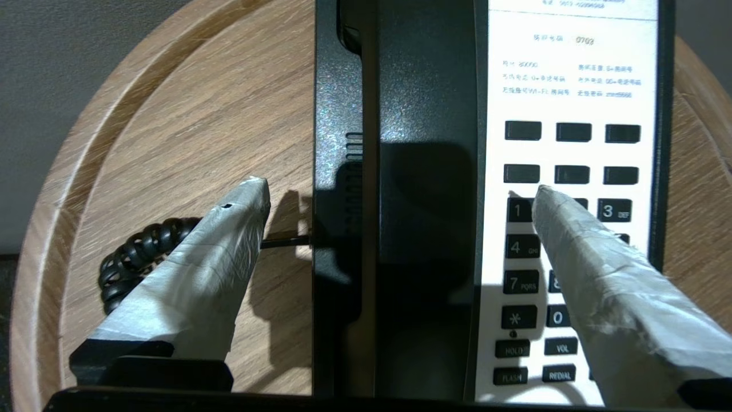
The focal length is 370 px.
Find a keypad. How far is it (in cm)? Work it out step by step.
Pixel: (517, 315)
Edge pixels: (501, 317), (536, 316)
Span in the image = sqrt((536 - 501)**2 + (317 - 316)**2) = 35 px
True span ~ 1.6 cm
Distance from the camera = focal length * true span / span in the image = 370 * 1.6 / 35 = 16.9 cm
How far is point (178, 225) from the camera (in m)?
0.17
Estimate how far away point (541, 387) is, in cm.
16.4
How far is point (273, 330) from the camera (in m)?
0.19
